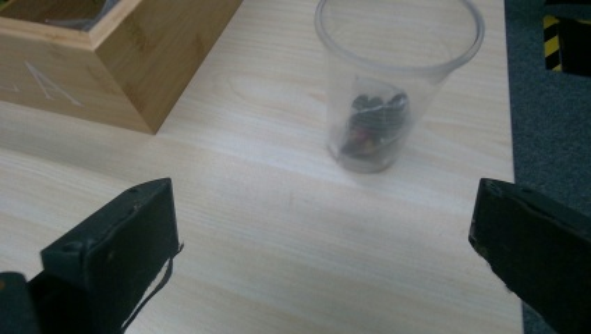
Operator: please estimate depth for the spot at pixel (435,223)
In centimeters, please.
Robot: Maybe 17.8 centimeters.
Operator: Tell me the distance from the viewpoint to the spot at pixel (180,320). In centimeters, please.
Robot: Roughly 15.7 centimeters from the viewpoint.
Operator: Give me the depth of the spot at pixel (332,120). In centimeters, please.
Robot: Its depth is about 17.1 centimeters.
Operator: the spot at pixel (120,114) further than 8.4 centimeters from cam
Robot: Yes.
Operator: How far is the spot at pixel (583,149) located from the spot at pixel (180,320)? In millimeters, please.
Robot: approx 1198 millimeters
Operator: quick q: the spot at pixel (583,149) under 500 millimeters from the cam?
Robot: No.
